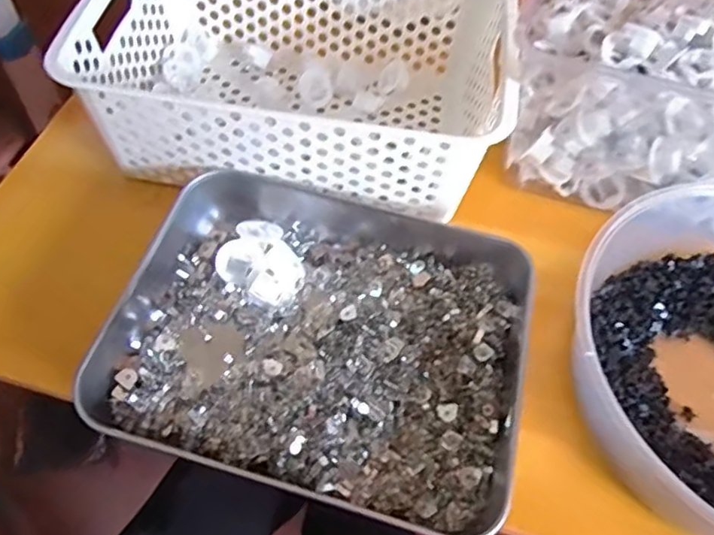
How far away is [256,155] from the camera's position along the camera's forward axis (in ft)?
1.369

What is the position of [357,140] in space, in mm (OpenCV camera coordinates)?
(0, -82, 388)

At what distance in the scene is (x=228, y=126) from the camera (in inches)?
15.56

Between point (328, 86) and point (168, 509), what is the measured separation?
38.4cm

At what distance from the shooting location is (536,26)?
1.741ft

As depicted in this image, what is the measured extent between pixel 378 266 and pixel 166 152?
7.02 inches

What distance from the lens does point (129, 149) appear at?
0.451 meters

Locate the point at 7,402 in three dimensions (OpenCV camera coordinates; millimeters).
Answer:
(-461, 177, 797)

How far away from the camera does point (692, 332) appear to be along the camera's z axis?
0.433m

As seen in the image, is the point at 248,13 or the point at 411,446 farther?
the point at 248,13

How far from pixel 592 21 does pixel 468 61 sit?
0.107 metres

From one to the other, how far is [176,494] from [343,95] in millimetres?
373

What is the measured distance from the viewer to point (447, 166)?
404 millimetres

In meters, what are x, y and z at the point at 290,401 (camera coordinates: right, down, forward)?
(-0.043, 0.085, 0.386)

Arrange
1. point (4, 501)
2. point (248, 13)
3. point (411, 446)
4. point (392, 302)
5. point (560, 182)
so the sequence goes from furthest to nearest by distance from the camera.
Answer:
point (4, 501), point (248, 13), point (560, 182), point (392, 302), point (411, 446)

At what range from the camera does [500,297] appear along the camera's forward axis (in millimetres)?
426

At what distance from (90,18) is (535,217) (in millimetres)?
369

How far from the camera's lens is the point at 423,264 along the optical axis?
44.2cm

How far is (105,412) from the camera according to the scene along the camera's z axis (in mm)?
367

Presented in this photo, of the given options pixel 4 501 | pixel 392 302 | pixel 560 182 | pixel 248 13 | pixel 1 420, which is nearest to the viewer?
pixel 392 302

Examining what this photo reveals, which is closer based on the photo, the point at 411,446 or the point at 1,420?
the point at 411,446

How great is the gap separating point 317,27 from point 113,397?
1.196ft

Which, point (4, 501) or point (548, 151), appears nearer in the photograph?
point (548, 151)
